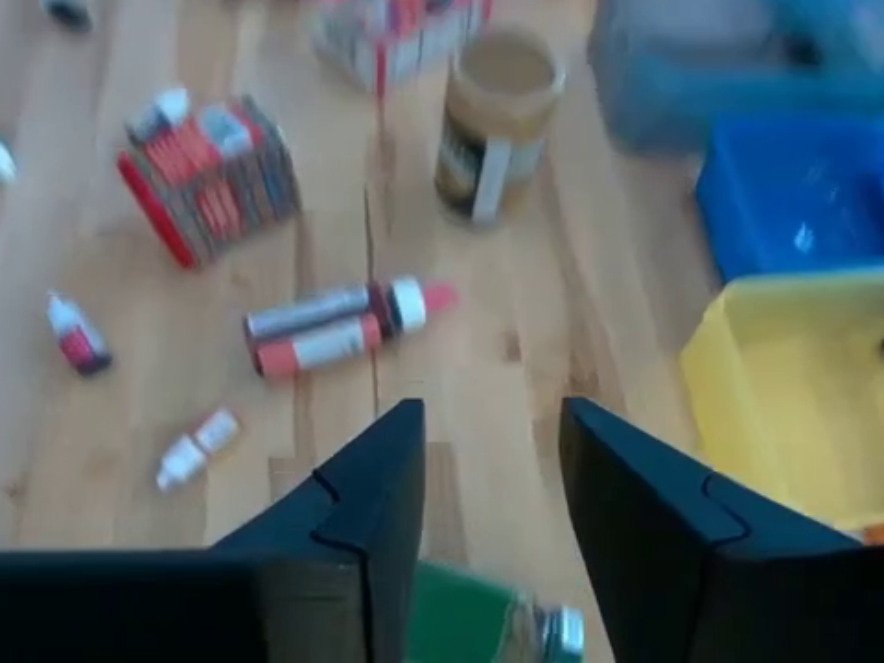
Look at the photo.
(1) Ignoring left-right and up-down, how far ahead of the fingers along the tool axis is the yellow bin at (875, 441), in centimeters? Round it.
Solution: Looks like 21 centimeters.
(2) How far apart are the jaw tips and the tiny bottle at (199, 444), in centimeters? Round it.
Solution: 23 centimeters in a straight line.
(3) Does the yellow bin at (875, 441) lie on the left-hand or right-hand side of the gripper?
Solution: I'd say right.
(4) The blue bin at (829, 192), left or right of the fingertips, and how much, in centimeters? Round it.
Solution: Looks like 27 centimeters right.
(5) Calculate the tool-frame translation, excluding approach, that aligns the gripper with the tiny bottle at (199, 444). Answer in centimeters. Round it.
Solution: Go 13 centimeters left and 10 centimeters down.
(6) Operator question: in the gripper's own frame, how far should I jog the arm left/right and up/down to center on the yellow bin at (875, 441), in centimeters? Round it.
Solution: It's 24 centimeters right and 13 centimeters down in the gripper's frame.
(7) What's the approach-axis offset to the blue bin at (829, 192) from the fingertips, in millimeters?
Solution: The blue bin at (829, 192): 342 millimeters.
